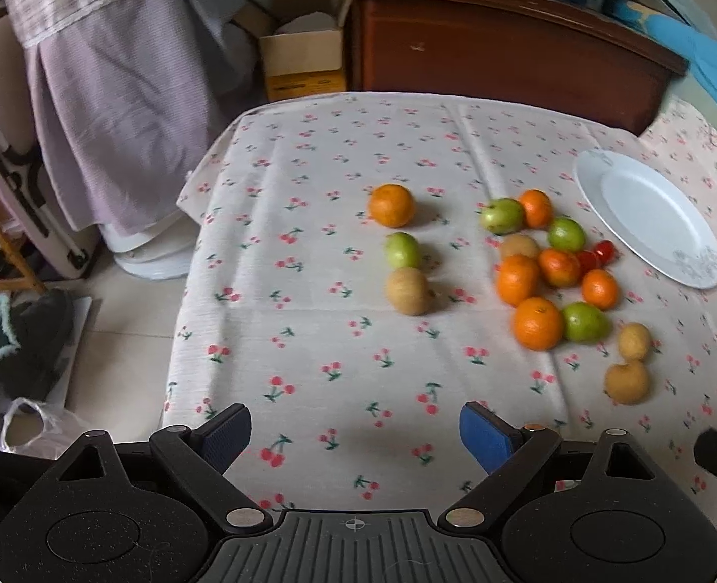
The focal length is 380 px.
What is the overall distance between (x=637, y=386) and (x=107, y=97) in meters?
0.620

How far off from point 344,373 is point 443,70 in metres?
0.375

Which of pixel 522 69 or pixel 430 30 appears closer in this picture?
pixel 430 30

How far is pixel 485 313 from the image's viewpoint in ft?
0.750

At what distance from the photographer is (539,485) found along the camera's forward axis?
0.072 m

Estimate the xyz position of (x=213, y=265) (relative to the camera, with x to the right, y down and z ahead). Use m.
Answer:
(-0.093, -0.017, 0.227)

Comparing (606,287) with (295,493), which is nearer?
(295,493)

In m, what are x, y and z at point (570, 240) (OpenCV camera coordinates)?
(0.159, -0.041, 0.250)

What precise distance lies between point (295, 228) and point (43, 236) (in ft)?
1.988

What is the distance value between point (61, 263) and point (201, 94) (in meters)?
0.464

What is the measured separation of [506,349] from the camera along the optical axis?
0.703ft

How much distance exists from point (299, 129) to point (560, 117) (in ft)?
1.146

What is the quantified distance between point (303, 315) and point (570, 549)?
7.28 inches

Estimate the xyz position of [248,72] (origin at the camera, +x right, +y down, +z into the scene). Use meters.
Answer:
(-0.163, -0.330, 0.476)

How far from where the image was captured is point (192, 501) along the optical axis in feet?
0.204

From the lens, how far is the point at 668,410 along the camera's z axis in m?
0.194

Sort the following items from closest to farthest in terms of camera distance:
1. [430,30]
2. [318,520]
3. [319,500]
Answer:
[318,520] < [319,500] < [430,30]

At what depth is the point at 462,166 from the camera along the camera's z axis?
320 millimetres

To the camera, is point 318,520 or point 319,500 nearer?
point 318,520

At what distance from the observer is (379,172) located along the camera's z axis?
298mm

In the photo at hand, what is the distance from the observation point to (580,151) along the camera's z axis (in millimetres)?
374

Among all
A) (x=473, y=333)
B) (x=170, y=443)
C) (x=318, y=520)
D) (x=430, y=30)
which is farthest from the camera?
(x=430, y=30)

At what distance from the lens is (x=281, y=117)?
0.340 m
